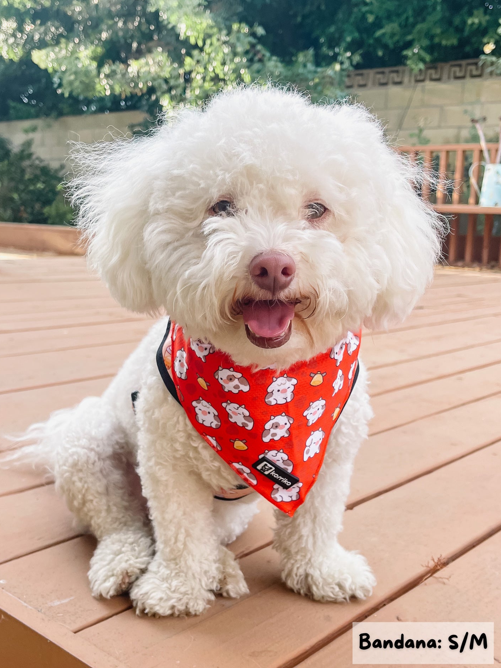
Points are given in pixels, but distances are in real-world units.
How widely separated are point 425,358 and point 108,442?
1639 millimetres

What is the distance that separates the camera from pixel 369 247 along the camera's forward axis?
1.08 m

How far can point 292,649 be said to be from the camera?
997 mm

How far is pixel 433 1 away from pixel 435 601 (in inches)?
282

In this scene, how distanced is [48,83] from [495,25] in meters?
6.04

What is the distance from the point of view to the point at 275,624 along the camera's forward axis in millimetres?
1070

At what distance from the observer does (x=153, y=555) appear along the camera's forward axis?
1.27m

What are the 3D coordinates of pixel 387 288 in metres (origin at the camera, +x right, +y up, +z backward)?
(0.23, 0.07, -1.11)

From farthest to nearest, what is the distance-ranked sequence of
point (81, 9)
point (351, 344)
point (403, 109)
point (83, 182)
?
point (81, 9) > point (403, 109) > point (83, 182) > point (351, 344)

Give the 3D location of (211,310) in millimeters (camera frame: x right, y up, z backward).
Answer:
(-57, 34, -978)

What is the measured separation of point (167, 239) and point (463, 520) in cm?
86

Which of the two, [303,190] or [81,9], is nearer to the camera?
[303,190]

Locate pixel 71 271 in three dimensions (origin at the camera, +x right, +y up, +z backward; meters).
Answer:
(-1.29, 0.45, -4.85)

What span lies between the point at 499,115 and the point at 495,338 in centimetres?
437

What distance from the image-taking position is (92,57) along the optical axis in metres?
8.41

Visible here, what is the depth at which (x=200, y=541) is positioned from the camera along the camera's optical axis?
1.17 meters

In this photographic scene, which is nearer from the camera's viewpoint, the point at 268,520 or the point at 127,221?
the point at 127,221

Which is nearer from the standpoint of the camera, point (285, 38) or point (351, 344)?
point (351, 344)

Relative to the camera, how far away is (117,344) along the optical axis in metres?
2.69

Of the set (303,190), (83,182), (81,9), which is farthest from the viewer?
(81,9)

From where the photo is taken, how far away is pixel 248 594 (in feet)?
3.83

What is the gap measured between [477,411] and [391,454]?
49 centimetres

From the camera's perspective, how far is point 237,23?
7.14 meters
